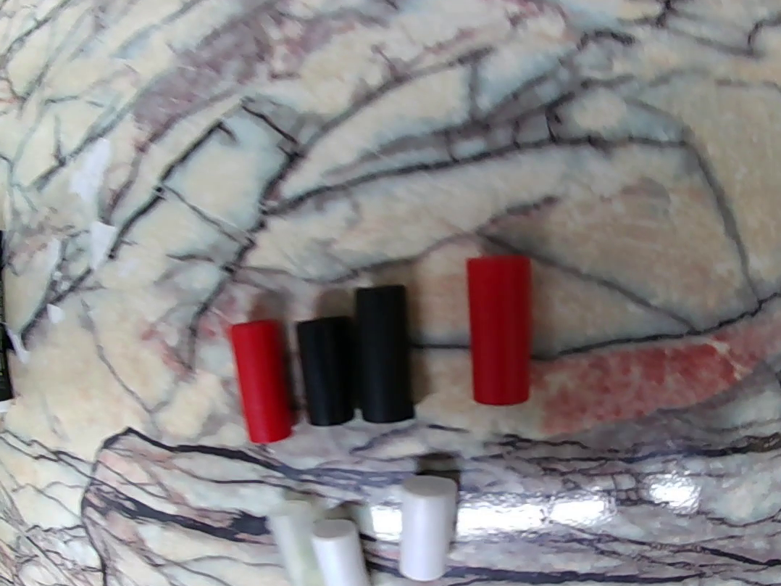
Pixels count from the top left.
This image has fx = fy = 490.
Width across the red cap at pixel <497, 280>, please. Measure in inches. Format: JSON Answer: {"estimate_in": 0.6}
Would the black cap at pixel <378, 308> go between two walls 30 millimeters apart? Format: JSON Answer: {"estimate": true}
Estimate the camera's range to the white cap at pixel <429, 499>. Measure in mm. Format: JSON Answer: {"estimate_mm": 134}
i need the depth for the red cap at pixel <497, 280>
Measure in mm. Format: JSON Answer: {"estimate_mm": 121}
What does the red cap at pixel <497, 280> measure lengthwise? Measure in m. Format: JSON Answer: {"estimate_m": 0.038}
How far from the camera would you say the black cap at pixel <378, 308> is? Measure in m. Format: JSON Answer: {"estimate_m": 0.132}
